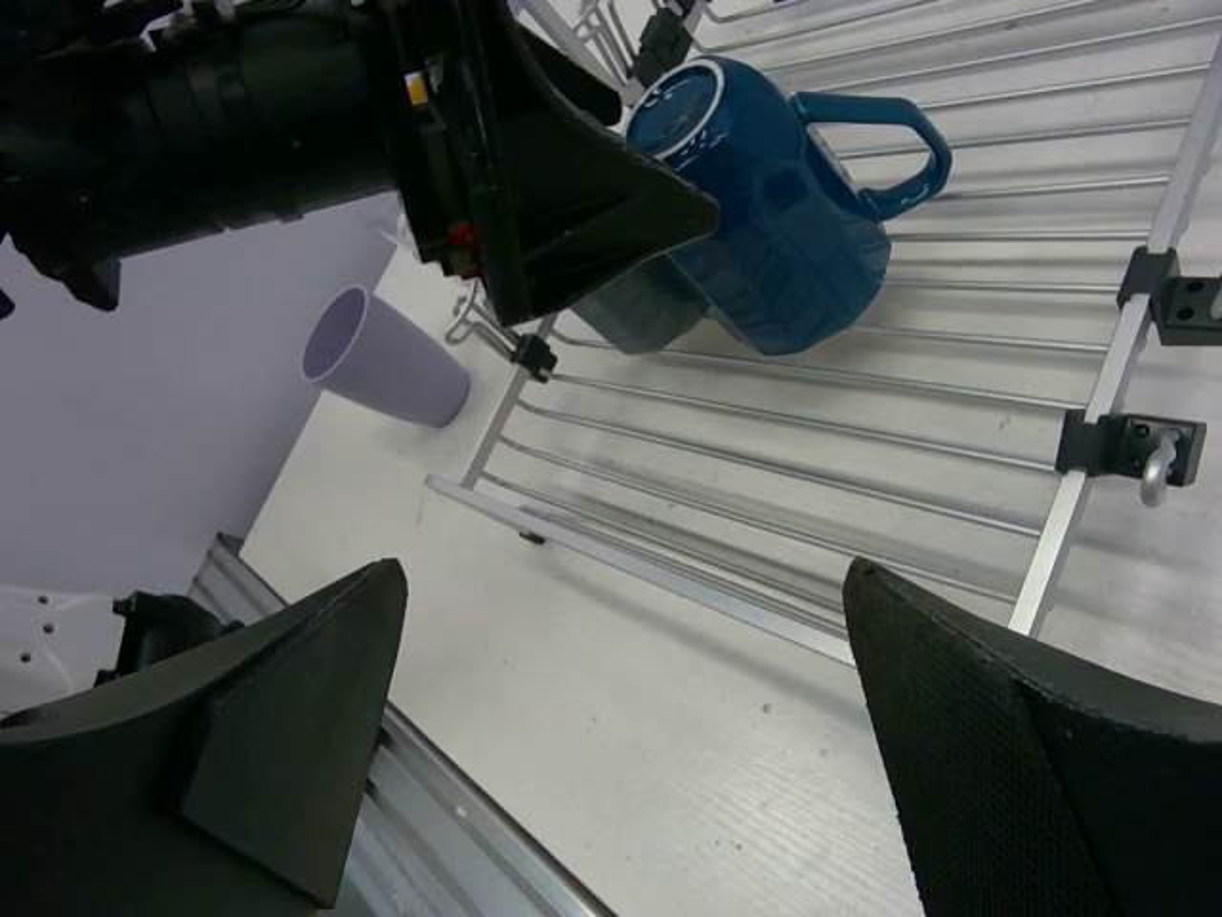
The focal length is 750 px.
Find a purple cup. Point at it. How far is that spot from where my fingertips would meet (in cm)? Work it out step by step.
Where the fingertips would meet: at (619, 561), depth ~ 14.9 cm
Purple cup: at (371, 358), depth ~ 51.3 cm
Forward = object depth - fingertip depth = 51.3 - 14.9 = 36.4 cm
Right of the fingertips ~ -17.3 cm
Down from the fingertips ~ -9.5 cm
Total distance = sqrt(forward**2 + right**2 + down**2) = sqrt(36.4**2 + (-17.3)**2 + (-9.5)**2) = 41.4 cm
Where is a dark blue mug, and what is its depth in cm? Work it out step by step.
Position in the image: (791, 266)
Edges: (696, 59), (880, 286)
Apparent size = sqrt((880 - 696)**2 + (286 - 59)**2) = 292 px
Physical size ~ 11.9 cm
Depth = focal length * physical size / apparent size = 750 * 11.9 / 292 = 30.6 cm
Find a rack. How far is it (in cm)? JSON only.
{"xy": [722, 472], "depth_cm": 40.1}
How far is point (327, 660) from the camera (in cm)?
11.1
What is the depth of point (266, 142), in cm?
20.7
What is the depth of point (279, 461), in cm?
79.0
